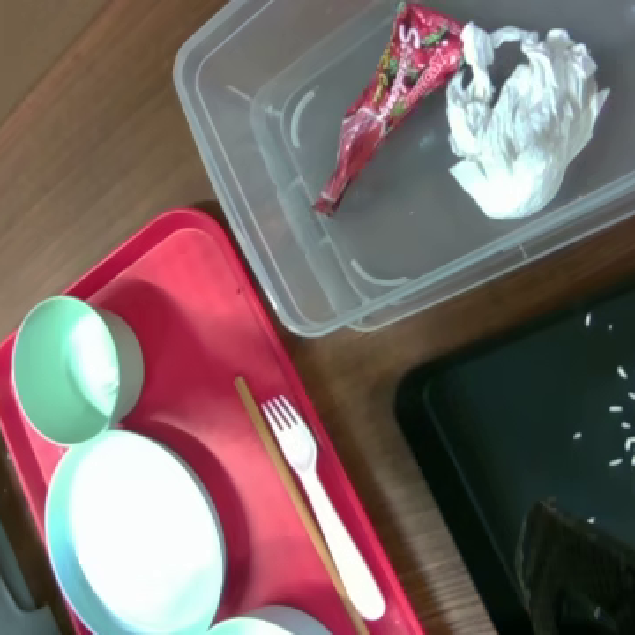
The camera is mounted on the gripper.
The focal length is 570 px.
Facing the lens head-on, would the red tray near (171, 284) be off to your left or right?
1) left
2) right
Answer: 2)
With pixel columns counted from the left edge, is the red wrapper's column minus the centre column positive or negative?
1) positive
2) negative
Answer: 1)
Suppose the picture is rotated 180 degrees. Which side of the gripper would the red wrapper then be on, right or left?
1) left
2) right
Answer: 1)
